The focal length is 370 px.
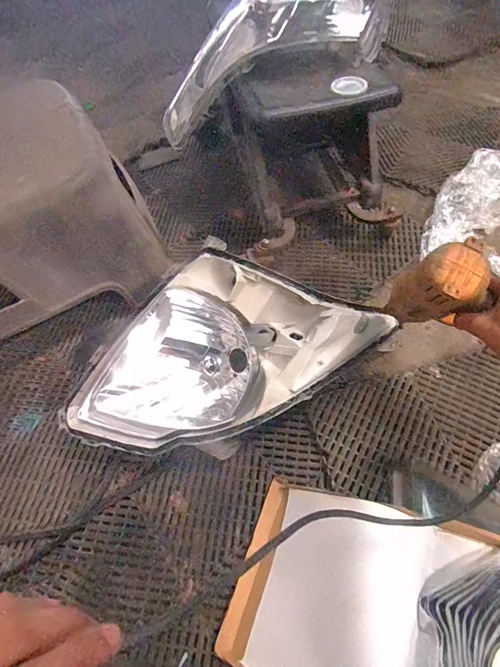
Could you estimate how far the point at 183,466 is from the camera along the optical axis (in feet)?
2.095

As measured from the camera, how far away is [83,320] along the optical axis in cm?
78.7

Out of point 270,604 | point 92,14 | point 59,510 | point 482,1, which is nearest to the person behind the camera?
point 270,604

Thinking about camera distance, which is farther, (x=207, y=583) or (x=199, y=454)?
(x=199, y=454)

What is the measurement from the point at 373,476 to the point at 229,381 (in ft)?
0.904

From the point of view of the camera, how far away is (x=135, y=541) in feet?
1.964

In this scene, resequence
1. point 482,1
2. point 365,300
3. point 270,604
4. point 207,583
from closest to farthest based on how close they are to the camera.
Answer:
point 270,604 < point 207,583 < point 365,300 < point 482,1

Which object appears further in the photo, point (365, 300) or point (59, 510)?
point (365, 300)

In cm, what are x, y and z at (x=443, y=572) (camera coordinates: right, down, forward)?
(21.8, 26.9, 41.7)

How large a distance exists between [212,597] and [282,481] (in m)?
0.186

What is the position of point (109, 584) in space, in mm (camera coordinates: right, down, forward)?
(-204, 369, 570)

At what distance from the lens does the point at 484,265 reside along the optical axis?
0.392 meters

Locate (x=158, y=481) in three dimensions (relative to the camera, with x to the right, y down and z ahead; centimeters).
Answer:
(-14.9, 24.4, 63.3)

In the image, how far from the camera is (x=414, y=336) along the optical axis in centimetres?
70.5

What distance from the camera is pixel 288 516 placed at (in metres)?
0.554

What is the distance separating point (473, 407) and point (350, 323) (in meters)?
0.263

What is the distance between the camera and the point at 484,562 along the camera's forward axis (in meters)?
0.413

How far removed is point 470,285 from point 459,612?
34.7 centimetres

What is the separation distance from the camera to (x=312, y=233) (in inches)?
32.36

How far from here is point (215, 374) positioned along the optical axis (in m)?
0.609

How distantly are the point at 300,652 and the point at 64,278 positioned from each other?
25.28 inches

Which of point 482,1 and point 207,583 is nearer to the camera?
point 207,583

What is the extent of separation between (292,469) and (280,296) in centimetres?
28.7
